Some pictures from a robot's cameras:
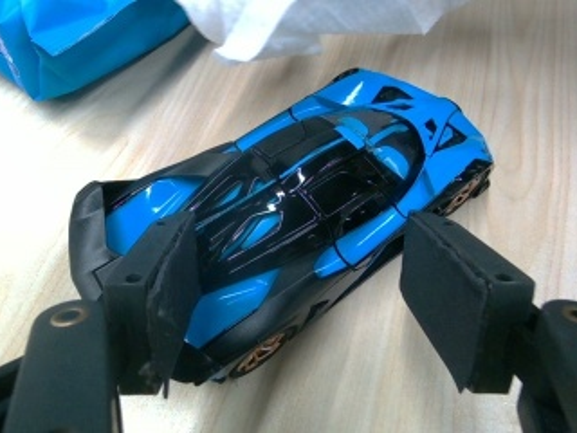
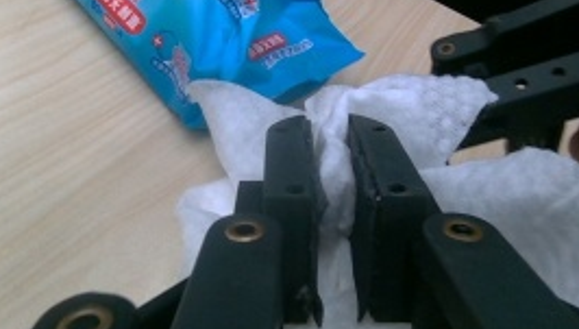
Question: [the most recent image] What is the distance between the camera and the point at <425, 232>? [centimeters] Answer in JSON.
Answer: {"result_cm": 7.1}

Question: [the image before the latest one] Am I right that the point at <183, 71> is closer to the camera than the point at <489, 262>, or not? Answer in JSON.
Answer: {"result": false}

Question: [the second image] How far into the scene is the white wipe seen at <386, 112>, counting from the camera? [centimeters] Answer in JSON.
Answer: {"result_cm": 12.0}

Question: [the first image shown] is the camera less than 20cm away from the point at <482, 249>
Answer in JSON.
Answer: {"result": true}

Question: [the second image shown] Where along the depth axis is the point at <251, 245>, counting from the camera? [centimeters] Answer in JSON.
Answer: {"result_cm": 6.7}

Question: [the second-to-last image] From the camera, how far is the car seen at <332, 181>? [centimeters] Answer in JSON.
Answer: {"result_cm": 11.8}

